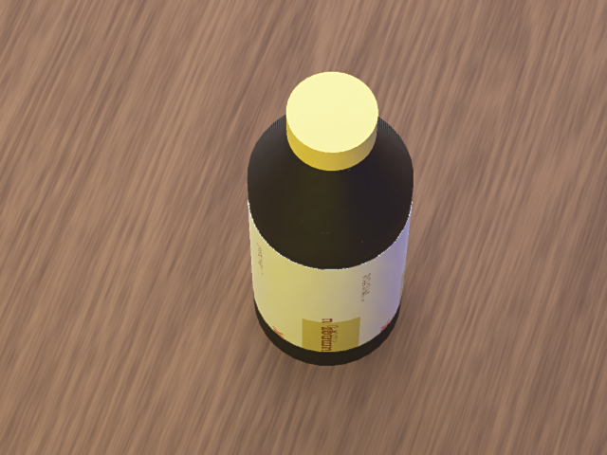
Input: How far into the scene is the spot at pixel 261,202, counting from the camera?
A) 28 inches
B) 5 inches
C) 9 inches
D) 16 inches
Output: A
Input: Identify the one closer to the camera: the bottle @ 329,223 or the spot at pixel 541,325.
A) the bottle @ 329,223
B) the spot at pixel 541,325
Output: A
Input: For this image, determine the depth of the spot at pixel 250,166.
A) 54 inches
B) 28 inches
Output: B
Input: Give me the depth of the spot at pixel 369,303.
A) 30 inches
B) 14 inches
Output: A
Input: Distance of the bottle @ 329,223 relative to the spot at pixel 541,325?
A) 6 inches
B) 10 inches
Output: A
Input: Can you tell how far the spot at pixel 130,389 is from the camera?
A) 31 inches
B) 316 inches
C) 147 inches
D) 68 inches
Output: A
